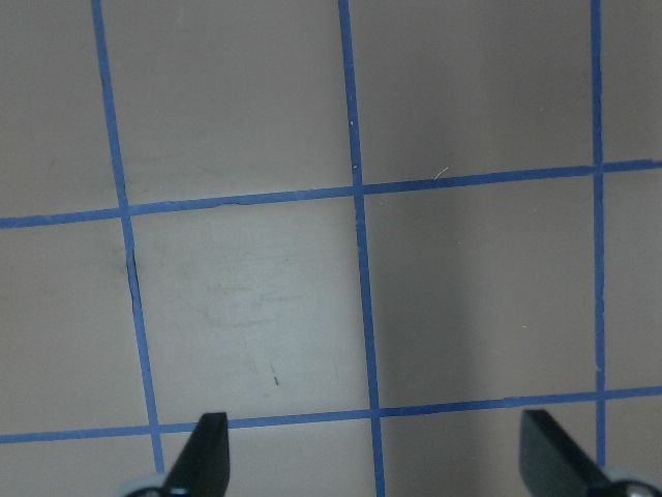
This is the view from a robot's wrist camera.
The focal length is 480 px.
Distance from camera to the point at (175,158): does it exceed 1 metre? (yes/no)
no
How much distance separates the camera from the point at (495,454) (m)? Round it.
It's 0.52 metres away.
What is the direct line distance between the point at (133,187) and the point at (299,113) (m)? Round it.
About 0.19 metres apart.
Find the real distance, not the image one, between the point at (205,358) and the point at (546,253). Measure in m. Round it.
Roughly 0.37 metres in a straight line.
